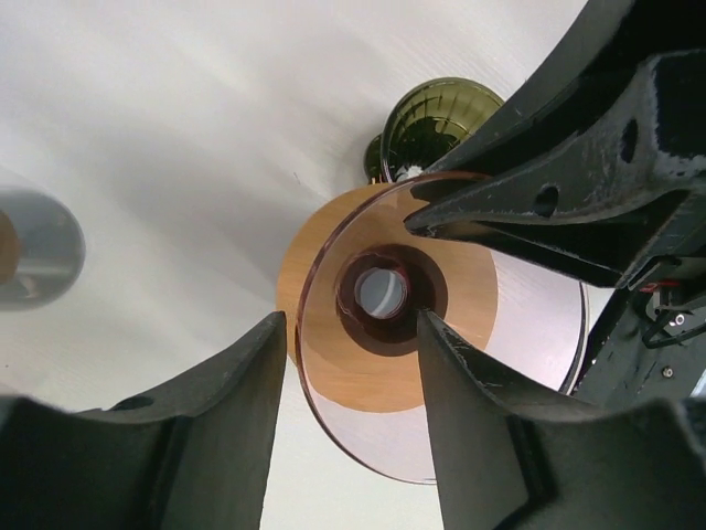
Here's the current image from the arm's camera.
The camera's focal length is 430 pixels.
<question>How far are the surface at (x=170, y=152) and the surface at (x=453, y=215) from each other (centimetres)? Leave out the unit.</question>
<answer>26.6</answer>
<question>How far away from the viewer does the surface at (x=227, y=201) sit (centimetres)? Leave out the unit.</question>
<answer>34.3</answer>
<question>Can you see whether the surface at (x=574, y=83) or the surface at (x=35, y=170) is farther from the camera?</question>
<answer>surface at (x=35, y=170)</answer>
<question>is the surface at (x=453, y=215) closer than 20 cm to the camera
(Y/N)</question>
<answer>Y.</answer>
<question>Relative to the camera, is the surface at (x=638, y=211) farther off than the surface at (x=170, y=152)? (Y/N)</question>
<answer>N.</answer>
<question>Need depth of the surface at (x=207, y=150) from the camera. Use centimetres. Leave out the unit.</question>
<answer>33.8</answer>
